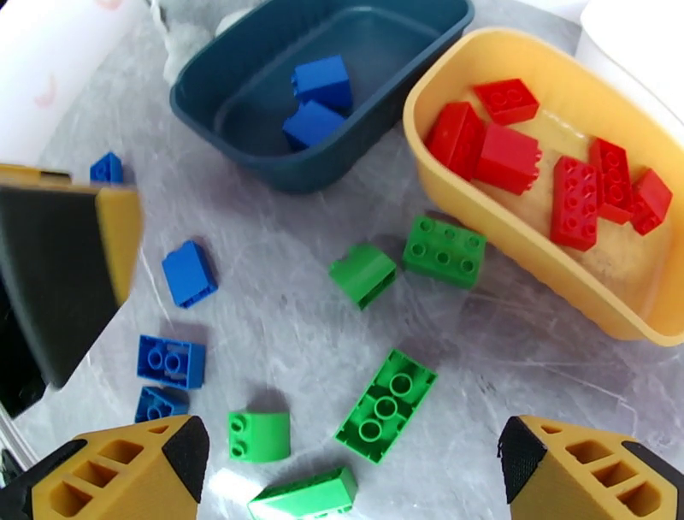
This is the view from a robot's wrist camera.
Which side of the small green brick at pixel (445, 251) do I put my fingers on to slide it farther from the gripper, left or right, in the camera view?
Answer: left
Mirror this picture across its vertical midline: is the small green brick at pixel (445, 251) now left or right of centre?
Answer: left
